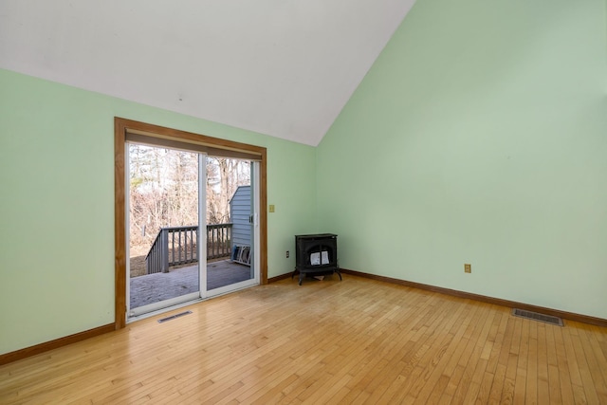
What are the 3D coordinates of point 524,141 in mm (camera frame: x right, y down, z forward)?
(2532, -694, 3062)

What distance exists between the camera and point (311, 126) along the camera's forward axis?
4617 mm

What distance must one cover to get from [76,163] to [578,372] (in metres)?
4.46

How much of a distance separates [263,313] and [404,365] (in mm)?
1606

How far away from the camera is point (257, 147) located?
159 inches

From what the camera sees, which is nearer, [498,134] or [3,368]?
[3,368]

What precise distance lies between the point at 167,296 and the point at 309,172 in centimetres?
299

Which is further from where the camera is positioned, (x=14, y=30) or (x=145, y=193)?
(x=145, y=193)

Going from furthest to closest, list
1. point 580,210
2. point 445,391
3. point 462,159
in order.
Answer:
point 462,159 > point 580,210 > point 445,391

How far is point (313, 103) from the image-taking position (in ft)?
13.9

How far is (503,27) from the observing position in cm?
315

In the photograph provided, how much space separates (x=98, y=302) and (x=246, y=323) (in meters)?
1.44

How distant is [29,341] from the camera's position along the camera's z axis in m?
2.24

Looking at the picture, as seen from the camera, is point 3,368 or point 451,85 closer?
point 3,368

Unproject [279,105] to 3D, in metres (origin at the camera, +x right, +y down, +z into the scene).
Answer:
(-0.35, -1.40, 3.88)

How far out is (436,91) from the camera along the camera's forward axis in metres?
3.67

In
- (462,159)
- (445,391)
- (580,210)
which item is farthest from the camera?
(462,159)

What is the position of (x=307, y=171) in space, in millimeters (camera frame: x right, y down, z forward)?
(79, -576, 4930)

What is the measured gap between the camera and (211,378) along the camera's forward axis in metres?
1.95

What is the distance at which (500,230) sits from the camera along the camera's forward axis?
3229 millimetres

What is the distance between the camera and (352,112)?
179 inches

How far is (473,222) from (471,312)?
42.9 inches

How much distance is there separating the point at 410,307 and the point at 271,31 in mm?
3545
